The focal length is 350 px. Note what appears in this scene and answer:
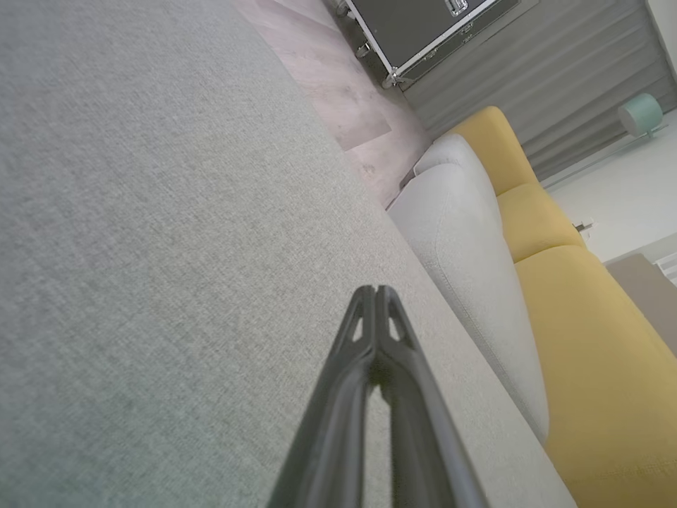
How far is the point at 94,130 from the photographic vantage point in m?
0.153

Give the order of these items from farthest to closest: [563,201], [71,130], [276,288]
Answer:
1. [563,201]
2. [276,288]
3. [71,130]

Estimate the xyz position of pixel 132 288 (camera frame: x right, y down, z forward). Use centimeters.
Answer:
(-7.6, 1.3, 13.5)

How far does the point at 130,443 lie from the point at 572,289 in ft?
4.674

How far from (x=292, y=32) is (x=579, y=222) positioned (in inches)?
80.78

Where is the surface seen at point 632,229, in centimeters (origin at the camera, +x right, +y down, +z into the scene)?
(162.6, -14.0, 173.3)

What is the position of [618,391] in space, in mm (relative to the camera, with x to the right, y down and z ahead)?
(687, 337, 752)

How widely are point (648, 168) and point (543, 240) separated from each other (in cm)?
140.6

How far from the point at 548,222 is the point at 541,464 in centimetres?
161.9

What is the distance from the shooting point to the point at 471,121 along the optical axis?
2.582 metres

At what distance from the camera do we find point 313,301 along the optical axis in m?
0.205

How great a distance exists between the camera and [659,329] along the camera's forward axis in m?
1.146

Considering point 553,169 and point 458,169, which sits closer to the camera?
point 458,169

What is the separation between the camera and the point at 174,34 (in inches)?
9.38

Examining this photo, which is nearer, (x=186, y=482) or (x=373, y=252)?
(x=186, y=482)

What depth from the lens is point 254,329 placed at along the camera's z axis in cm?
16.5

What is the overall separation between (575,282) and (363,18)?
2076mm

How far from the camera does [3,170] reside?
0.121m

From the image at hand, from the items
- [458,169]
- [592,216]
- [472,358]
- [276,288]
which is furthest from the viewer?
[592,216]

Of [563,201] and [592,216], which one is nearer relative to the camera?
[592,216]

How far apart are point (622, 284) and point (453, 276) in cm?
138.8

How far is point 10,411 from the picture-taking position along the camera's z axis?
3.77 inches

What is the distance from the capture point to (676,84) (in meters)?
2.628
